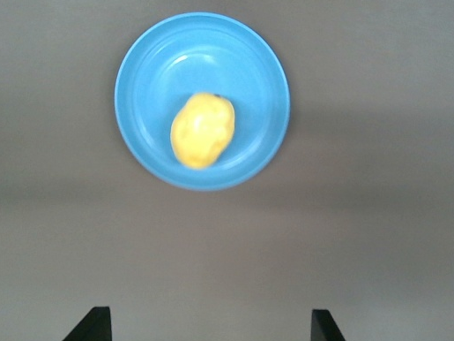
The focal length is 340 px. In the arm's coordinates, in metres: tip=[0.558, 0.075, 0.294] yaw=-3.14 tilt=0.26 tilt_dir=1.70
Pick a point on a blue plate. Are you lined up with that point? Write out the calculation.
Blue plate: pixel (192, 53)
Where the gripper would land: (217, 160)
Gap right in the picture ~ -0.025 m
Gap up in the picture ~ 0.120 m
Picture right, in the arm's axes = (cos(yaw), sin(yaw)) = (cos(-3.14), sin(-3.14)) = (-1.000, -0.002)
Picture up, in the arm's axes = (-sin(yaw), cos(yaw)) = (0.002, -1.000)
Move = gap right * picture right + gap up * picture up = -0.025 * (-1.000, -0.002) + 0.120 * (0.002, -1.000) = (0.025, -0.120) m
Goal = tip + move = (0.558, 0.075) + (0.025, -0.120) = (0.583, -0.045) m
Length of the move = sqrt(0.025**2 + (-0.120)**2) = 0.123 m
Lined up (within 0.02 m)? 0.123 >= 0.02, so no
